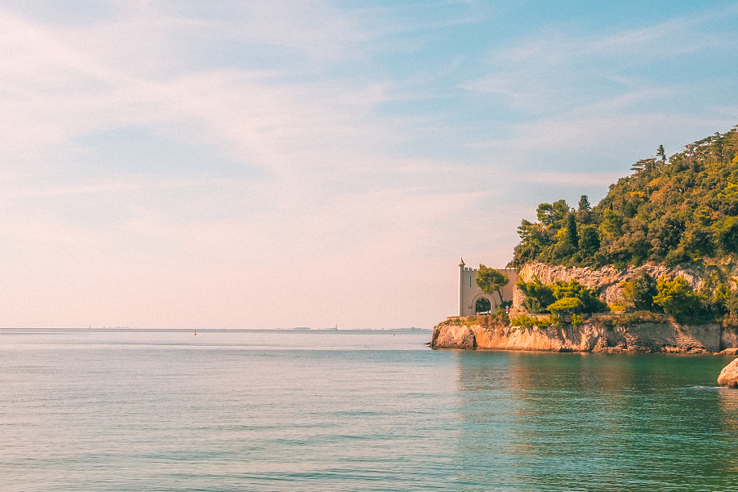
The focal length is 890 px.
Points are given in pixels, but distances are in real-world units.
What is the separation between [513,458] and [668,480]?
9.16 metres

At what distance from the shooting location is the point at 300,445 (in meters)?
47.1

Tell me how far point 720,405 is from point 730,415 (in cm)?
784

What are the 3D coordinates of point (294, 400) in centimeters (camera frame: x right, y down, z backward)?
(-588, 1319, -7815)

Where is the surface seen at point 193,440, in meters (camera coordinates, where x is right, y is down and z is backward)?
(-8.93, 10.38, -49.86)

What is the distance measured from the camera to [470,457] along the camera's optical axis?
41693 millimetres

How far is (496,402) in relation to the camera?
236 feet

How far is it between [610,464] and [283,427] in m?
24.0

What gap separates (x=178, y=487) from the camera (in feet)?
115

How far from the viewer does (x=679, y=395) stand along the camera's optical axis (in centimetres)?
7340

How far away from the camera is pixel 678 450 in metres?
41.7

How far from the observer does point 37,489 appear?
35515 millimetres

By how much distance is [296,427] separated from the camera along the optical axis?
55.9 meters

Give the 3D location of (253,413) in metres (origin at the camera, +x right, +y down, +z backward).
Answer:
(-7.77, 11.99, -66.04)

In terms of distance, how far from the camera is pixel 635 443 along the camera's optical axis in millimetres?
45089

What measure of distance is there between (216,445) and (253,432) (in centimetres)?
611
